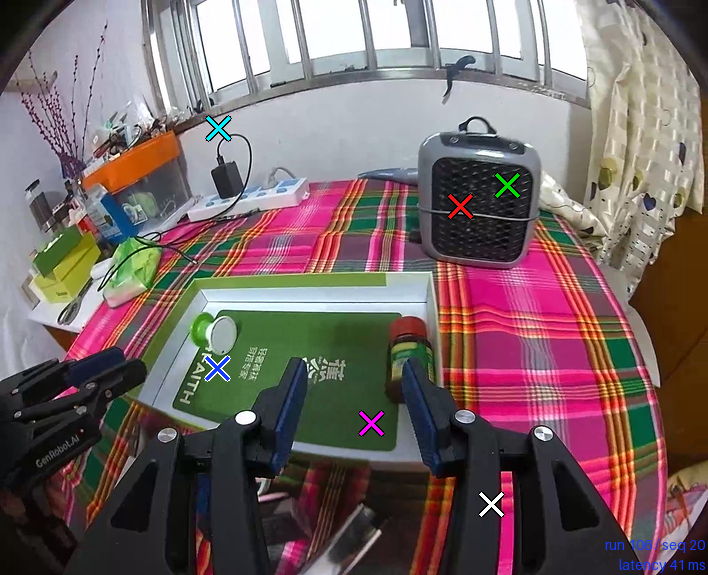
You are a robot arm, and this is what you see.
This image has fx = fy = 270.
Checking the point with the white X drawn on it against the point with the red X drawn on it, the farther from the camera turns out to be the point with the red X drawn on it.
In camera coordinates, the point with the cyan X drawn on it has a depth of 20 inches.
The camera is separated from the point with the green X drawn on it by 7 inches.
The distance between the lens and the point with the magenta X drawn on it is 6 inches.
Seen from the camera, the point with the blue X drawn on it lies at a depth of 8 inches.
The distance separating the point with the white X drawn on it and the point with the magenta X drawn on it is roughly 5 inches.
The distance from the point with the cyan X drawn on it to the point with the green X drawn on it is 26 inches.
